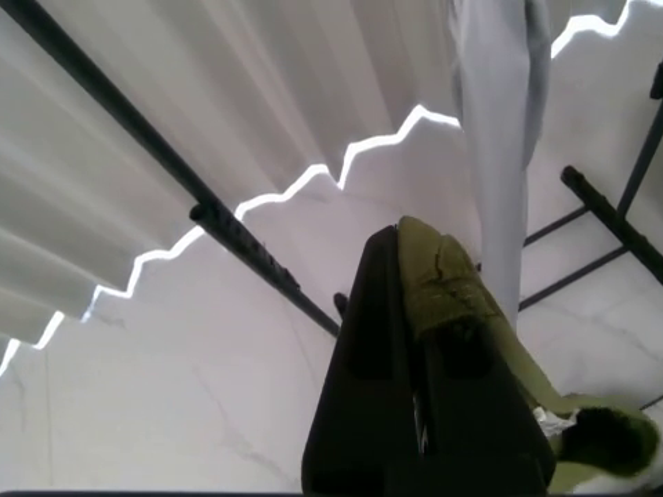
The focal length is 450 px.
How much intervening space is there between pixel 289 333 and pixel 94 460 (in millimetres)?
617

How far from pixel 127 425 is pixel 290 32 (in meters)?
1.100

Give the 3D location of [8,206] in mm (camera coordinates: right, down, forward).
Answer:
(-767, -100, 1114)

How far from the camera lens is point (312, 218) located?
1.372 metres

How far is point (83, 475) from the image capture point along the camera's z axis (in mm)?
1216

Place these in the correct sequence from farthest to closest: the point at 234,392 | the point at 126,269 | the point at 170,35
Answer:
the point at 126,269
the point at 234,392
the point at 170,35

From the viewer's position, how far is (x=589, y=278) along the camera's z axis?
3.429 feet

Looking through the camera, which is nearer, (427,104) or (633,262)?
(633,262)

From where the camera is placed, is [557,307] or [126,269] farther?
[126,269]

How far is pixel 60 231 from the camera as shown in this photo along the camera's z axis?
122.7 centimetres

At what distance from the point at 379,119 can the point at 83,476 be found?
128.0cm

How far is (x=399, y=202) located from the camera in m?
1.298

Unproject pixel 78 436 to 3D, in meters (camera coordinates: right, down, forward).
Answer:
(-0.696, 0.521, 1.275)

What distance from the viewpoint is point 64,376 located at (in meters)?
1.393

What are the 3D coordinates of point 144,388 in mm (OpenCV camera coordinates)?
(-517, 391, 1278)

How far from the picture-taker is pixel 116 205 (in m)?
1.234

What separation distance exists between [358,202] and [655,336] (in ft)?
2.698

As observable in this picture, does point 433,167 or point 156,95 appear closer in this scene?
point 156,95

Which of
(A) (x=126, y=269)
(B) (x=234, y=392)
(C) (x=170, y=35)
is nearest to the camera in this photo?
(C) (x=170, y=35)

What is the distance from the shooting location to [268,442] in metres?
1.097

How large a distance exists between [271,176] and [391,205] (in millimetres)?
374

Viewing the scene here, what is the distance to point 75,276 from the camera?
4.446ft

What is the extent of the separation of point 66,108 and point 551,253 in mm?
1159
